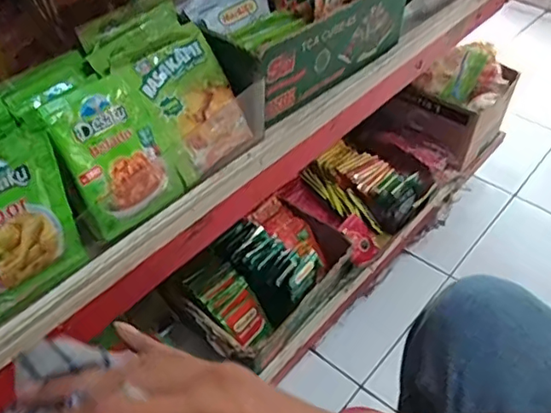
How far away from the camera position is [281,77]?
54.7 centimetres

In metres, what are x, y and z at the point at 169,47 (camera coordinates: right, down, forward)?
(-0.095, -0.143, 0.514)

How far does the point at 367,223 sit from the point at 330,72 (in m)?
0.442

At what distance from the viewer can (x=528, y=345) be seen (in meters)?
0.396

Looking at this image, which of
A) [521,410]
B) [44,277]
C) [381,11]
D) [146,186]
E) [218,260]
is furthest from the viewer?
[218,260]

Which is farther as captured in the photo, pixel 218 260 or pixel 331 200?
pixel 331 200

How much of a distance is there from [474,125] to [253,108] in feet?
2.199

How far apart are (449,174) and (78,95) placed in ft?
2.770

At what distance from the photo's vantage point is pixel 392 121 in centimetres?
112.8

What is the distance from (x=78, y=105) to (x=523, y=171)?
52.71 inches

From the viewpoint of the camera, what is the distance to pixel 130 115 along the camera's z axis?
18.27 inches

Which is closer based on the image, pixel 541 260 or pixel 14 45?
pixel 14 45

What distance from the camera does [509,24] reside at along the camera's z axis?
1943 millimetres

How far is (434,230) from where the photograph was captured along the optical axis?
114.0cm

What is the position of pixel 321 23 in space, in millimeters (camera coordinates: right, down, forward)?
(44, -175, 549)

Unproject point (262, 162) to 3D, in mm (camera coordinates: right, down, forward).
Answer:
(-13, -43, 556)

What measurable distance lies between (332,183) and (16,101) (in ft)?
2.208

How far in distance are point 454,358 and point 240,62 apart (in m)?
0.310

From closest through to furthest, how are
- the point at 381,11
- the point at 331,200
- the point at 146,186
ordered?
the point at 146,186 → the point at 381,11 → the point at 331,200

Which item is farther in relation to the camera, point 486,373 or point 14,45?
point 14,45

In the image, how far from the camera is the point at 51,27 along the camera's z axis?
0.622m

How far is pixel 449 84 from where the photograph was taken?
3.700 feet

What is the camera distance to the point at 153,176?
1.558 ft
